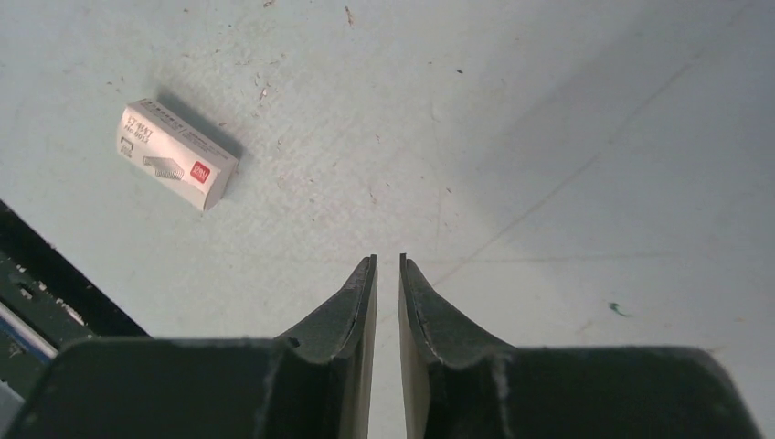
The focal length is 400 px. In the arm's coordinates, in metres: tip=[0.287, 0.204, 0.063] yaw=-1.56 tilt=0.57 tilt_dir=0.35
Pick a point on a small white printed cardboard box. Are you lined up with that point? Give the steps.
Small white printed cardboard box: at (160, 144)
Spot straight below the gripper: (409, 217)
Gap right in the image ≈ -0.120 m
Gap up in the image ≈ 0.035 m
Image right, in the arm's axes = (cos(yaw), sin(yaw)) = (cos(-1.56), sin(-1.56)) = (0.011, -1.000)
Image up, in the arm's axes = (-sin(yaw), cos(yaw)) = (1.000, 0.011)
Move = gap right × image right + gap up × image up = -0.120 × (0.011, -1.000) + 0.035 × (1.000, 0.011) = (0.034, 0.120) m
Target = tip + move = (0.287, 0.204) + (0.034, 0.120) = (0.321, 0.324) m
Length of the move = √(0.034² + 0.120²) = 0.125 m
Lined up (within 0.02 m)? 0.125 ≥ 0.02, so no
